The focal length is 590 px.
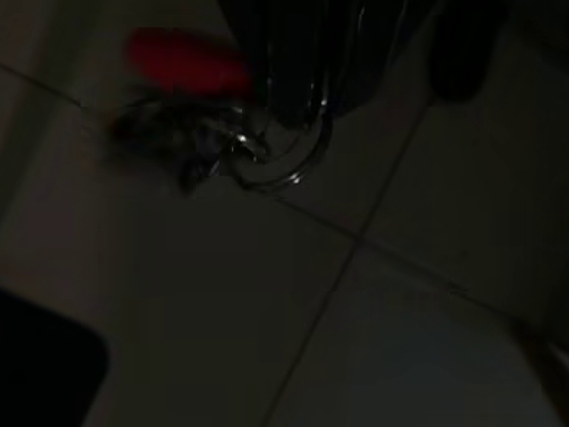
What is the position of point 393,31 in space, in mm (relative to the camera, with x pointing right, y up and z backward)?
(15, 24, -77)

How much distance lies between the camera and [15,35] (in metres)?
0.65

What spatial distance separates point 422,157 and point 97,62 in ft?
1.30

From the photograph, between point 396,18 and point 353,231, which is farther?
point 353,231

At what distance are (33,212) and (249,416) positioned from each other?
354 mm

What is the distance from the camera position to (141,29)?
25.38 inches

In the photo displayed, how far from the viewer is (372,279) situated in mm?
723

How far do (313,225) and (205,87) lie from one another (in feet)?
0.68

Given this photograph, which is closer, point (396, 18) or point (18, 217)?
point (396, 18)

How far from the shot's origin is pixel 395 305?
0.73 metres

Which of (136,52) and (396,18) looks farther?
(136,52)

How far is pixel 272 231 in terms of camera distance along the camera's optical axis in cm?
70.0

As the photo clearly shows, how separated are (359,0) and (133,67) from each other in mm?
621

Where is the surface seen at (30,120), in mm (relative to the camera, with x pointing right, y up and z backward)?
(-295, 108, -661)

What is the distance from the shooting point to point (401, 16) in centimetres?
7.4

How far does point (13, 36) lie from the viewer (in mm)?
646

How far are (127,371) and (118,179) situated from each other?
0.23 meters

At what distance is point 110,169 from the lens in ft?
2.24

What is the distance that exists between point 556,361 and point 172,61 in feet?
1.88

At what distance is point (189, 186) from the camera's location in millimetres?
698

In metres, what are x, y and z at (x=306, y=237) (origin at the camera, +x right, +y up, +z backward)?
(0.025, -0.027, -0.699)
